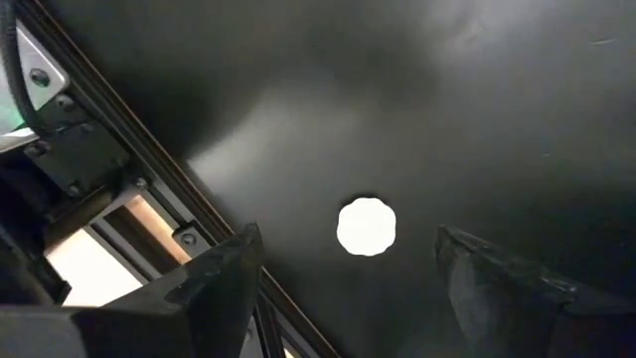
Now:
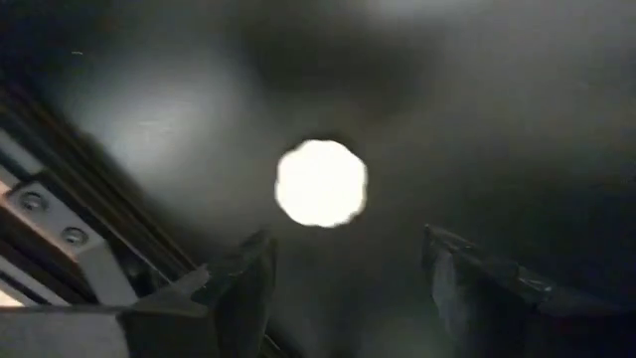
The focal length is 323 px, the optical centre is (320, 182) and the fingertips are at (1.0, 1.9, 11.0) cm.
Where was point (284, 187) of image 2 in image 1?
[343, 231]
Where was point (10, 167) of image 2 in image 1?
[175, 217]
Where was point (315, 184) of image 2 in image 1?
[362, 227]
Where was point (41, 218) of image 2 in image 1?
[192, 249]
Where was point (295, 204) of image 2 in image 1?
[349, 240]
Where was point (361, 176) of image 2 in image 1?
[392, 221]
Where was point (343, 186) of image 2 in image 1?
[380, 227]
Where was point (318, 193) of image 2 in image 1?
[364, 234]
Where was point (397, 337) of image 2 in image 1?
[426, 348]
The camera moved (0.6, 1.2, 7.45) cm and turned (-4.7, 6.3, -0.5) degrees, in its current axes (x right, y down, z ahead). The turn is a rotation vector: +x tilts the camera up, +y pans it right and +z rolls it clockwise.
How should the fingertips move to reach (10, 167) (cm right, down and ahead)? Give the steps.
In image 1: (175, 217)
Lens distortion: small
Corrected for the turn = (175, 217) rotated by (4.7, -6.3, 0.5) degrees = (131, 190)
Disparity in x = 131 - 10 = 121 px
Pixels from centre = 131 - 320 = -189 px
Depth = (focal length * move right - pixels from centre * move ahead) / disparity = (323 * 0.6 - (-189) * 7.45) / 121 = (193.8 - (-1408.05)) / 121 = 1601.85 / 121 = 13.2 cm
Right of the camera = (x - centre x) * depth / focal length = (10 - 320) * 13.2 / 323 = -12.7 cm
Down from the camera = (y - centre y) * depth / focal length = (167 - 182) * 13.2 / 323 = -0.6 cm
Offset = (right, down, depth) - fingertips = (-12.7, -0.6, 13.2) - (1.0, 1.9, 11.0) = (-13.7, -2.5, 2.2) cm
If I closed now, would that point be between the fingertips? no
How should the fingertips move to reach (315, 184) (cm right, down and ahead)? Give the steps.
In image 1: (362, 227)
Lens distortion: small, but the point shifts too little to triangulate reliably
Depth: about 14.6 cm
Right of the camera = (x - centre x) * depth / focal length = (315 - 320) * 14.6 / 323 = -0.2 cm
Down from the camera = (y - centre y) * depth / focal length = (184 - 182) * 14.6 / 323 = 0.1 cm
Offset = (right, down, depth) - fingertips = (-0.2, 0.1, 14.6) - (1.0, 1.9, 11.0) = (-1.2, -1.8, 3.6) cm
If I closed now, would that point be between the fingertips? no
